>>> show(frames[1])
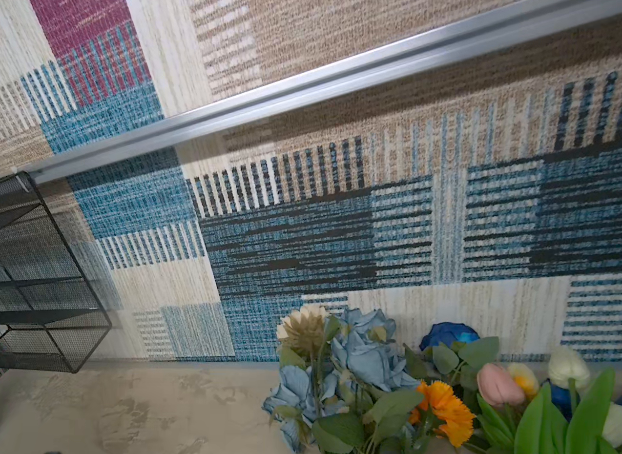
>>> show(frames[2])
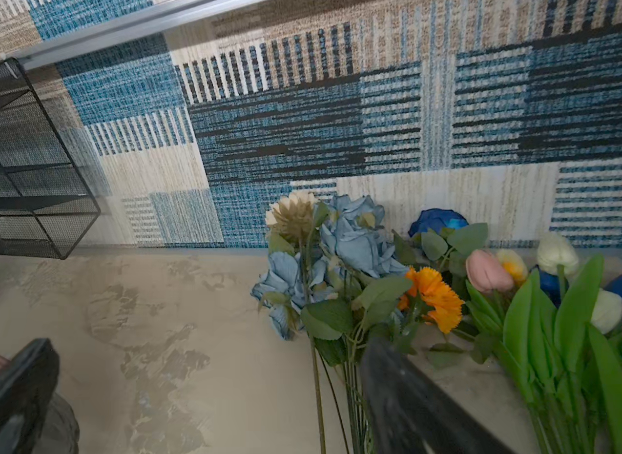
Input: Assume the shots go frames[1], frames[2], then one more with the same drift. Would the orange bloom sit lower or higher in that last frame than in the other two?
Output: Higher
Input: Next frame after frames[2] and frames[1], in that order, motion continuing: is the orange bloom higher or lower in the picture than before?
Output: Lower
